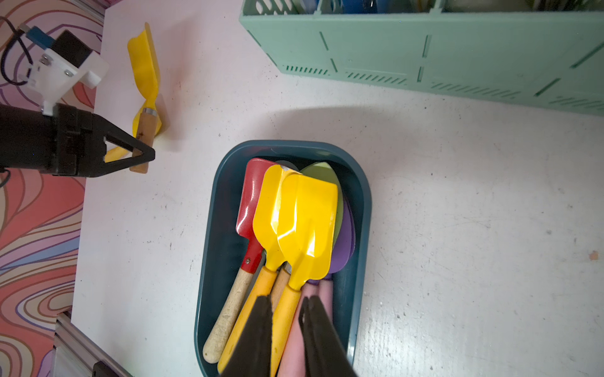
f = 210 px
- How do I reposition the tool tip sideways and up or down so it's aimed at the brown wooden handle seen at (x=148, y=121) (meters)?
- left 0.23 m and up 0.03 m
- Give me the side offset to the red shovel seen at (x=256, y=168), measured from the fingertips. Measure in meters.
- left 0.04 m
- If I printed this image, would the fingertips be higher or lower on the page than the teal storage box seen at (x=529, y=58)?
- lower
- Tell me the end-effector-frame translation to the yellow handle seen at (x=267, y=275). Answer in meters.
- left 0.03 m, down 0.09 m and forward 0.10 m
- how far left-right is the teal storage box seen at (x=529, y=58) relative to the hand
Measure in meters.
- right 0.15 m
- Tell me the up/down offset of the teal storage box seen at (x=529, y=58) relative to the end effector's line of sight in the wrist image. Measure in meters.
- up 0.10 m
